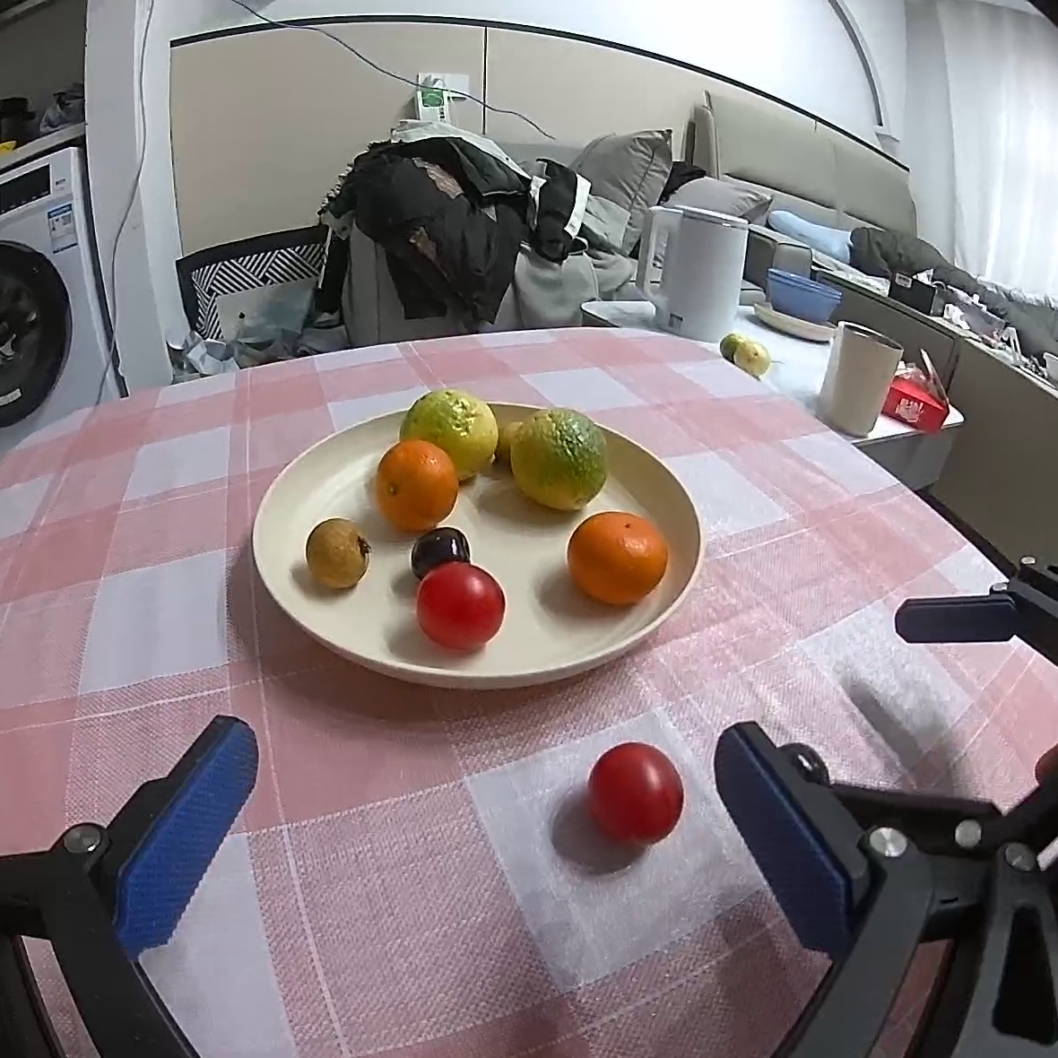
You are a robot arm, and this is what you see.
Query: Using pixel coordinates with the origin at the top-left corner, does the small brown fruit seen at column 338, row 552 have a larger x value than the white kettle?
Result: no
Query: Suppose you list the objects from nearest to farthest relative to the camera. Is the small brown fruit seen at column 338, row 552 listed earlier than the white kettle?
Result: yes
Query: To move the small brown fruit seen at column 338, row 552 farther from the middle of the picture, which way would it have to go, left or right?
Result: left
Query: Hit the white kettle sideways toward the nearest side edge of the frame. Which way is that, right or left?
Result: right
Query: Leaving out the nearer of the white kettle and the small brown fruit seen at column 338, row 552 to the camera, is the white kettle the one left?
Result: yes
